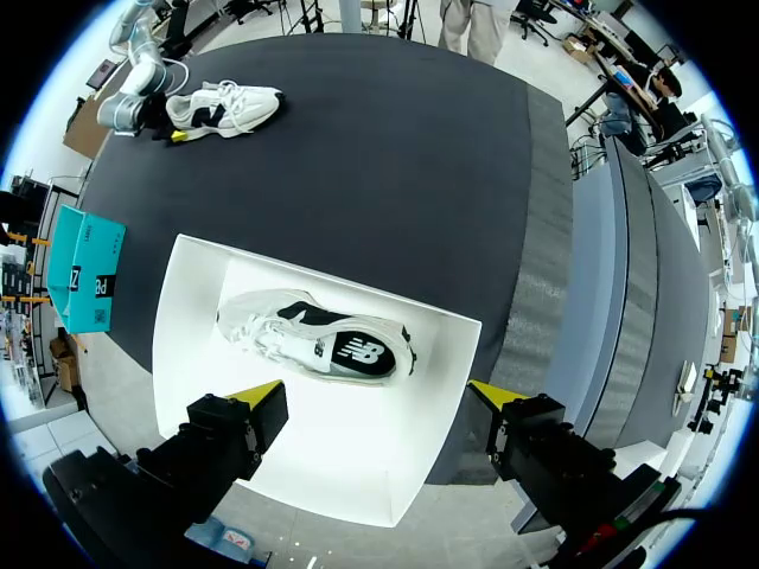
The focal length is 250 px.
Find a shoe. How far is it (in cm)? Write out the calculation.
Position in the image: (280, 325)
Edges: (305, 371), (325, 309)
Apparent span = √((325 − 305)² + (371 − 309)²) = 65 px
Physical span ≈ 8.2 cm
Distance = focal length × physical span ÷ apparent span = 250 × 8.2 ÷ 65 = 31.5 cm
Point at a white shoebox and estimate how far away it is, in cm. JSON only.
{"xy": [351, 456], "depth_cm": 36.2}
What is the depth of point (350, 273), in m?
0.380
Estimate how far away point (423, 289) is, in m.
0.381
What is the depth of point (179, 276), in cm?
26.1
